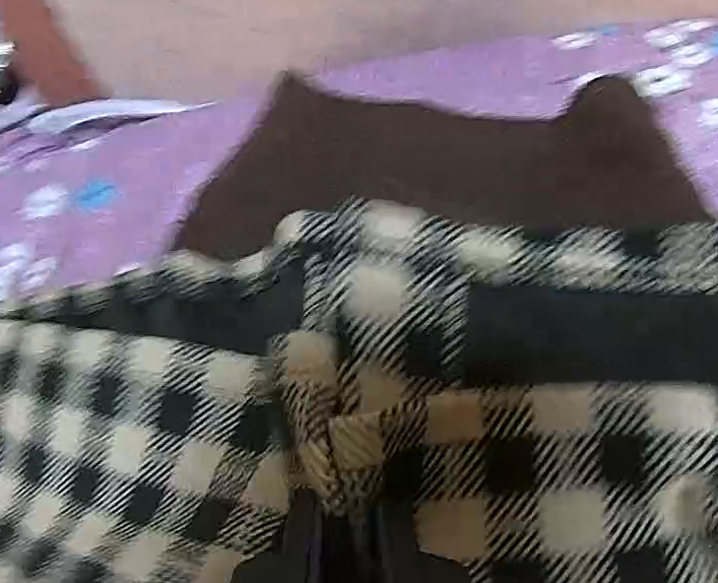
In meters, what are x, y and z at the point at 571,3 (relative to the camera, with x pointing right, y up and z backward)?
(0.109, 0.149, -0.273)

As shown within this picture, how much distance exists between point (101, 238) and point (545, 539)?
25.3 cm

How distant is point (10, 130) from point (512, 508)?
44.6 centimetres

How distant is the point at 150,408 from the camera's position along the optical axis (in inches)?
6.45

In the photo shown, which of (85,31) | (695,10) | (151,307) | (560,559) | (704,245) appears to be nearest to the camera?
(560,559)

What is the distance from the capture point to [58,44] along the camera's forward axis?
35.5cm

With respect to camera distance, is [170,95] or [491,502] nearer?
[491,502]

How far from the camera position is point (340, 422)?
0.379 ft

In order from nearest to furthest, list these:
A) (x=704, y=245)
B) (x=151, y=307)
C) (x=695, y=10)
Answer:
1. (x=704, y=245)
2. (x=151, y=307)
3. (x=695, y=10)

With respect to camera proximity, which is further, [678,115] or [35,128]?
[35,128]

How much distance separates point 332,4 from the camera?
0.31 meters

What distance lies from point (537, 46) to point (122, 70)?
0.26 metres

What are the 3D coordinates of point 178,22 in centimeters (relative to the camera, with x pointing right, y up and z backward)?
(-10.7, 16.5, -33.1)

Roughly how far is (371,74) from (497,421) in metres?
0.25

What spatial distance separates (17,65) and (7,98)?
3.0 centimetres

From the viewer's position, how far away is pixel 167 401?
0.536 feet

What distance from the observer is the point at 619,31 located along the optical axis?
265 millimetres

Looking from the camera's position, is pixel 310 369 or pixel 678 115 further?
pixel 678 115

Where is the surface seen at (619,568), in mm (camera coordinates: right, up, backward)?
(50, -52, -99)

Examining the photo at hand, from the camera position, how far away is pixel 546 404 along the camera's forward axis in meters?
0.12

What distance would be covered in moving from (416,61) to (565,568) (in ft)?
0.90

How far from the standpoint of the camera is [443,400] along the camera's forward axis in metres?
0.12

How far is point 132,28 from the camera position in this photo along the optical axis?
338 mm
